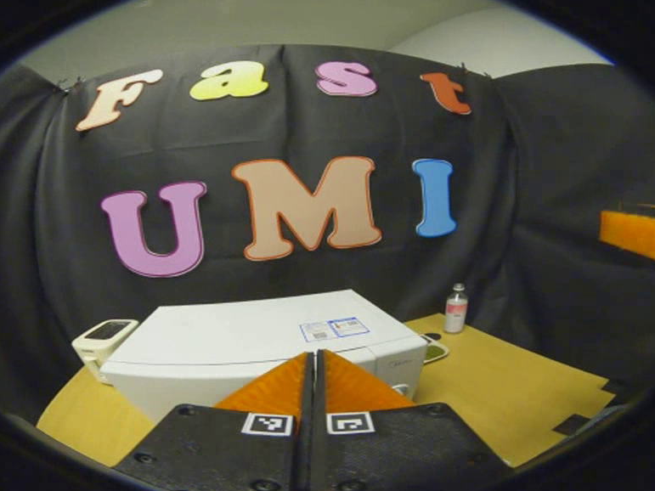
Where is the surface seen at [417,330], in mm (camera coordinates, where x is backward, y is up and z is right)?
(-755, -292, 277)

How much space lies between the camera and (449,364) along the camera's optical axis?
0.554 m

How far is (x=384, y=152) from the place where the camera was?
720 millimetres

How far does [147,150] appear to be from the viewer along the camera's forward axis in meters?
0.563

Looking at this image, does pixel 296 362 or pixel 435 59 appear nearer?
pixel 296 362

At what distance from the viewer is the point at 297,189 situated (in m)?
0.665

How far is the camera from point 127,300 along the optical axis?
58.4 cm

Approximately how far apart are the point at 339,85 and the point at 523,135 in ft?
2.365

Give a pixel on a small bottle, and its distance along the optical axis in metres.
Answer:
[455,309], 0.685 metres

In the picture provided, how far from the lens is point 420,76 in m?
0.747

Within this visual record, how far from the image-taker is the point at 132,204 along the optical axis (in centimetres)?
55.9

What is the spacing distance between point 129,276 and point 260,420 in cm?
72.0

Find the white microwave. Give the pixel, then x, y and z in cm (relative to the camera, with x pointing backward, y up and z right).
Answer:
[243,342], at (-31.9, -14.4, -10.8)

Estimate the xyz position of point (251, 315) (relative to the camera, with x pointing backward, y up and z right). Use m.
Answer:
(-0.419, -0.131, -0.123)

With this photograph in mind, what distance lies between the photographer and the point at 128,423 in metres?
0.300

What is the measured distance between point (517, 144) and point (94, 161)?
4.719 feet

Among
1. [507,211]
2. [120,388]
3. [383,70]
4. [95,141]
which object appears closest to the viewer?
[120,388]

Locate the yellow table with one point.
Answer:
(515, 397)

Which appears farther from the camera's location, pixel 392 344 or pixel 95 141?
pixel 95 141

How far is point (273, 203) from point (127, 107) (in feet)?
1.868
